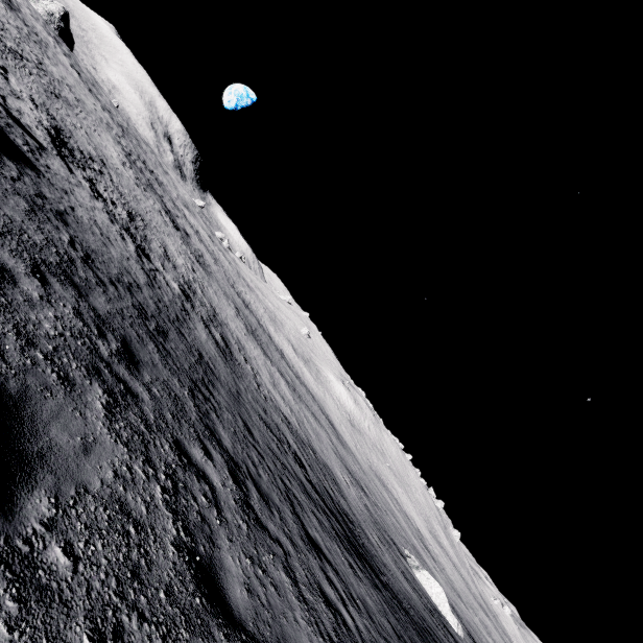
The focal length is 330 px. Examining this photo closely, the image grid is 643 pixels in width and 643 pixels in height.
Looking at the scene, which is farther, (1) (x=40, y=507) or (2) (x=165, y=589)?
(2) (x=165, y=589)

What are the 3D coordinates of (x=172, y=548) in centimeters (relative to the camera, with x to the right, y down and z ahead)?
(-156, 236, 345)

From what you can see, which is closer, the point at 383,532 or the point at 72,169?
the point at 72,169

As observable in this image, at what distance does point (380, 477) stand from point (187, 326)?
55917 millimetres

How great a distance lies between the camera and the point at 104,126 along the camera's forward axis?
40.2 metres

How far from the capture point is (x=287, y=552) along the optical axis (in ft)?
20.8

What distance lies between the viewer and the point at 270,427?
15.9 meters

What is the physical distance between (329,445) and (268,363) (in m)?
10.3

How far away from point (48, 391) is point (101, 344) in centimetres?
226

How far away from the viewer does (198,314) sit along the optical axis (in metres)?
19.9

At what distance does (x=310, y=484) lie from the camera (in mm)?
14575

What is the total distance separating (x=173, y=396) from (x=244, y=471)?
2.38 metres

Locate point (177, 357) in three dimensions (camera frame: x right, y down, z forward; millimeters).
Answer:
(-4252, 1056, 9769)

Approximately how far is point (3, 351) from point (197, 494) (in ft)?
9.86

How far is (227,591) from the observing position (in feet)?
12.3

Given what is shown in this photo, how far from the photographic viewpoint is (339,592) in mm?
7425

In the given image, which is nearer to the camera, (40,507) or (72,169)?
(40,507)

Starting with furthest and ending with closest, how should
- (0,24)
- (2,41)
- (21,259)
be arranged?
1. (0,24)
2. (2,41)
3. (21,259)

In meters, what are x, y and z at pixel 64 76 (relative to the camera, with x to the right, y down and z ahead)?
(-28.80, -27.34, 36.76)

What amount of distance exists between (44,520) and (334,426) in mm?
52630

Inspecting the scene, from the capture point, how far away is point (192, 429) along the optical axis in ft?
21.4

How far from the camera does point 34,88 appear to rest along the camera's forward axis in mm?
20532

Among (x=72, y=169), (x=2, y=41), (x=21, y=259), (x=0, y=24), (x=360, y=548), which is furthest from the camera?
(x=0, y=24)
